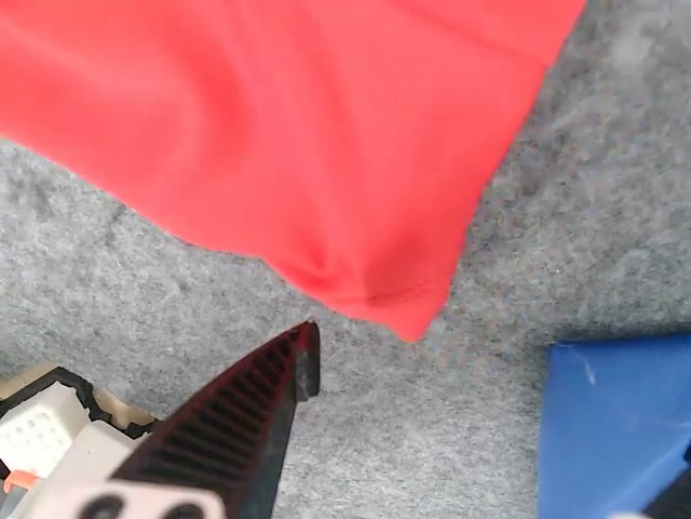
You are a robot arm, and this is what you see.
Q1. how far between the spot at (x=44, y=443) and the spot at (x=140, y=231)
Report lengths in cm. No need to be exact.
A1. 13 cm

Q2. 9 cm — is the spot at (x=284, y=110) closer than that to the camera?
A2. no

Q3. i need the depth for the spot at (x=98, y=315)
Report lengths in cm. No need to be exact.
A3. 21 cm

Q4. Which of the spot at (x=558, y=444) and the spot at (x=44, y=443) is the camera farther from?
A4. the spot at (x=44, y=443)

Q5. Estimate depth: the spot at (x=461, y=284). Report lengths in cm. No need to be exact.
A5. 18 cm

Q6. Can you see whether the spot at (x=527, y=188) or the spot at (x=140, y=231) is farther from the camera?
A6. the spot at (x=140, y=231)

